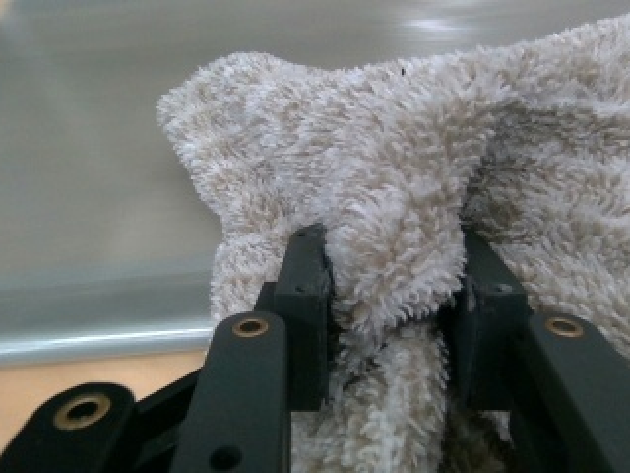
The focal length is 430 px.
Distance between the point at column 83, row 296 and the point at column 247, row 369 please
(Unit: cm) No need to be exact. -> 11 cm
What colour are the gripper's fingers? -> Black
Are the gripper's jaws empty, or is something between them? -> Fabric is bunched up between the gripper's jaws.
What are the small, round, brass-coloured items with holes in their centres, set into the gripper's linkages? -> Metal bushings or eyelets
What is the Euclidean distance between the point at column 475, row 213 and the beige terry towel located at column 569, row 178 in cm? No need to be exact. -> 2 cm
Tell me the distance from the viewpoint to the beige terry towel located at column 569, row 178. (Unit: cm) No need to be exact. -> 10 cm
